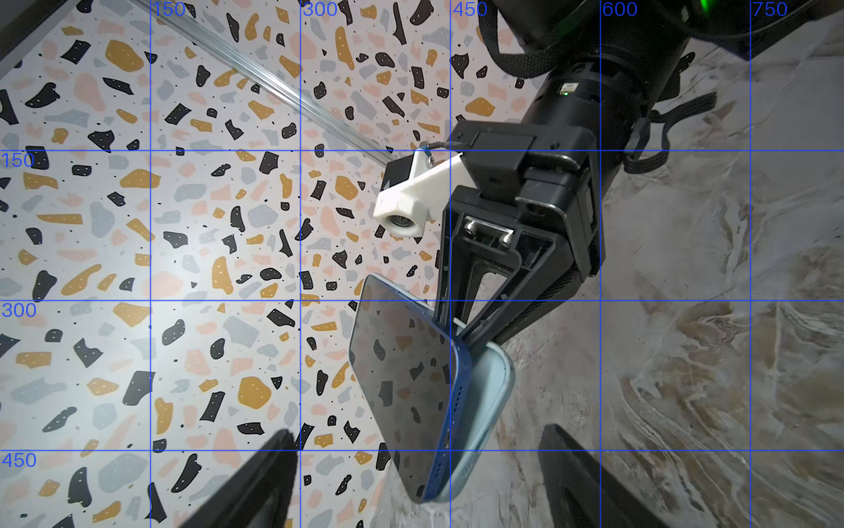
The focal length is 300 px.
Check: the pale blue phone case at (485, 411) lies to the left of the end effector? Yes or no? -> No.
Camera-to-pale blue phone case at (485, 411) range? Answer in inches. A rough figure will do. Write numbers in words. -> Five inches.
